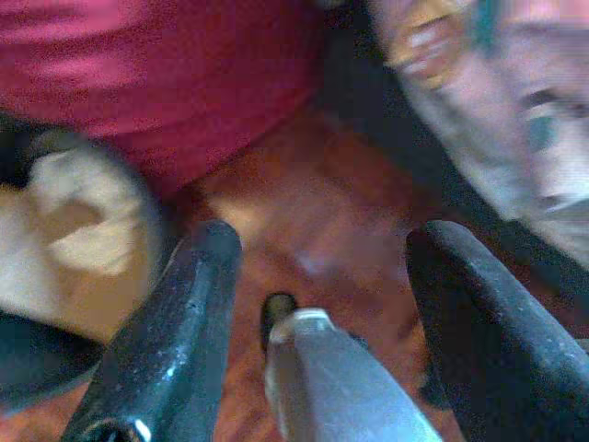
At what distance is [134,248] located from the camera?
0.475m

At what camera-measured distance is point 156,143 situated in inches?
16.96

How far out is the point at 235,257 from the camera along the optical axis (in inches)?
3.47

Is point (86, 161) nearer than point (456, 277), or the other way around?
point (456, 277)

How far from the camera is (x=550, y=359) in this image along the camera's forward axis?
5.6cm

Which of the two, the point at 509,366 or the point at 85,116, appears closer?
the point at 509,366

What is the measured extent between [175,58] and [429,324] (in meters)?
0.312

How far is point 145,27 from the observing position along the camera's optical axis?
0.270 metres

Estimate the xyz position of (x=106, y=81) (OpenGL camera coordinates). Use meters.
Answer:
(-0.155, 0.115, -0.303)

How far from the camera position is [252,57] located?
399 millimetres

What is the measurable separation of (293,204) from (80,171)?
324 mm

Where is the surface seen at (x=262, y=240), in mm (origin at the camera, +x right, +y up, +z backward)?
(-53, -33, -631)

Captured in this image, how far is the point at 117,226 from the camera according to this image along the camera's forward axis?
47.1 centimetres

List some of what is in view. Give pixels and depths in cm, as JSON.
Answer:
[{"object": "wooden floor", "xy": [303, 221], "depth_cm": 64.1}]

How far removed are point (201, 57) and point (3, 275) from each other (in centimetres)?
33.6

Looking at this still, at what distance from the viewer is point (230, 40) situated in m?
0.349

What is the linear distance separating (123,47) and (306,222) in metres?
0.417

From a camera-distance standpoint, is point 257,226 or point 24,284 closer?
point 24,284
